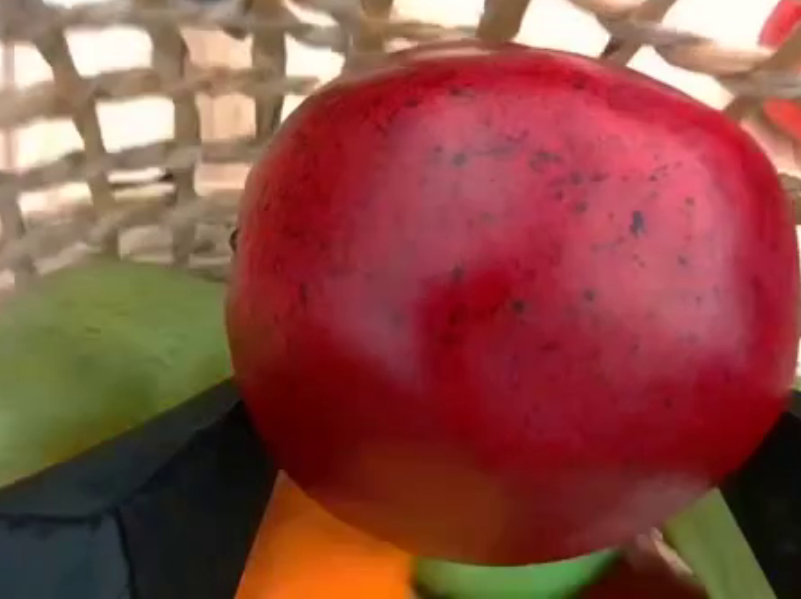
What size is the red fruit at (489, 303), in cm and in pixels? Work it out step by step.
Real size: about 7.4 cm
Edge pixels: (234, 271), (797, 343)
Size in pixels = sqrt((797 - 234)^2 + (343 - 271)^2) = 568 px
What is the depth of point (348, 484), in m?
0.08
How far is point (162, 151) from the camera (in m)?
0.15
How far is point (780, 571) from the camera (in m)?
0.08
